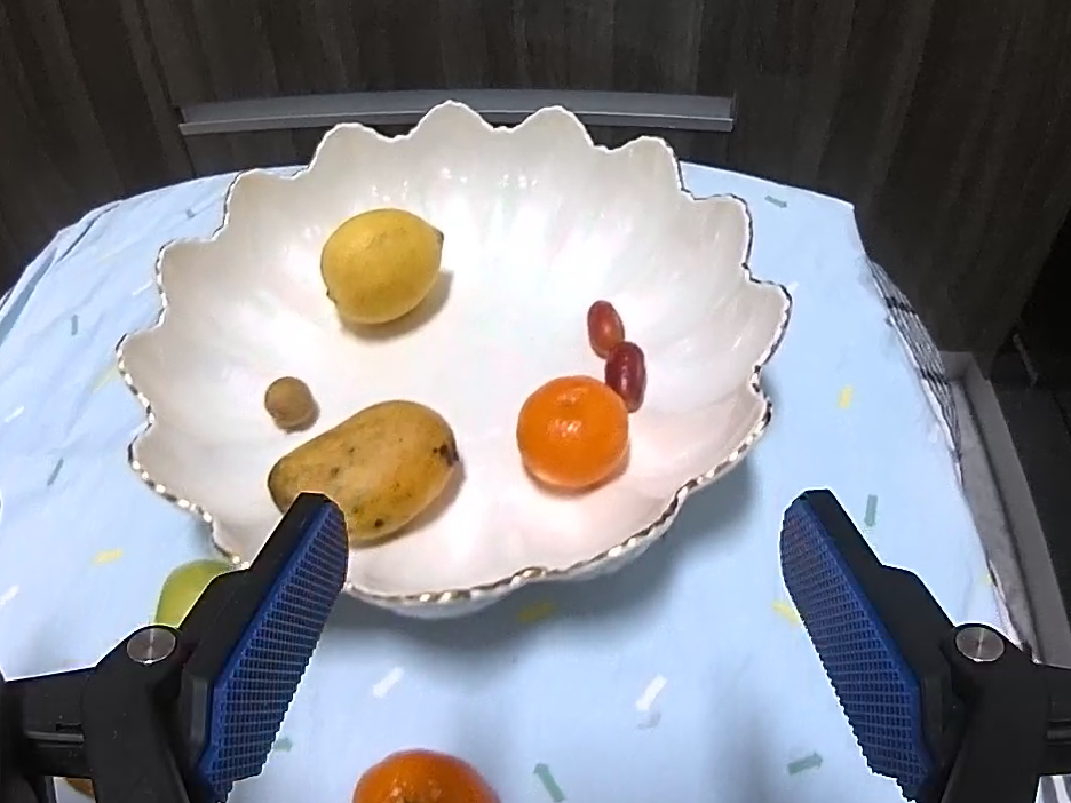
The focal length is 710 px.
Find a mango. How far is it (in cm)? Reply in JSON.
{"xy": [378, 464], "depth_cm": 25.4}
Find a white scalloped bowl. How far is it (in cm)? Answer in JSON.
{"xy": [555, 222], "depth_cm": 37.9}
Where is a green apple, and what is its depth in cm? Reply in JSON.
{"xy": [181, 579], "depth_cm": 21.5}
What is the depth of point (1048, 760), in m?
0.057
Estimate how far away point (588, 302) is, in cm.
36.1
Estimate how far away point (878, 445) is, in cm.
29.3
